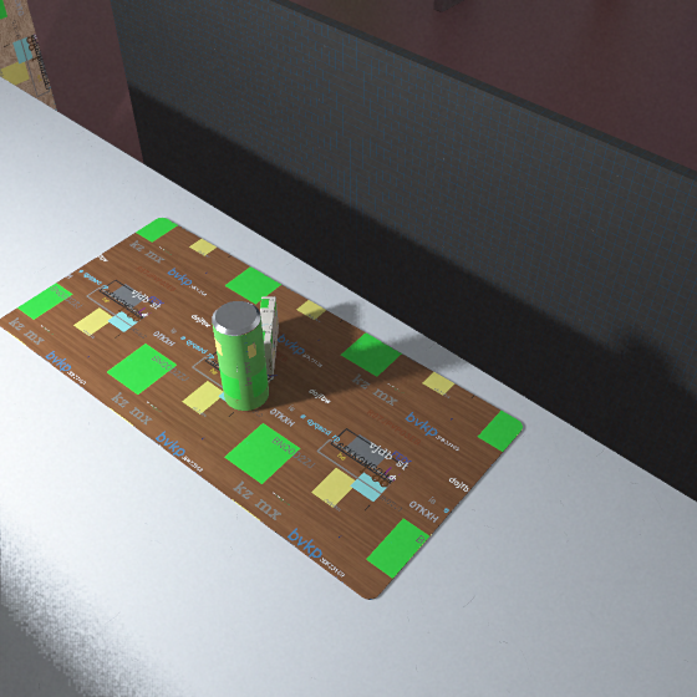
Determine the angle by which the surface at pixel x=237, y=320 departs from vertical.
90°
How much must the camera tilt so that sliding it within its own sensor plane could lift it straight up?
46°
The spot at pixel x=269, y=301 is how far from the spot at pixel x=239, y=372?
0.136 metres
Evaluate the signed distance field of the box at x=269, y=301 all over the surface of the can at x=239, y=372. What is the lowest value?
0.010 metres
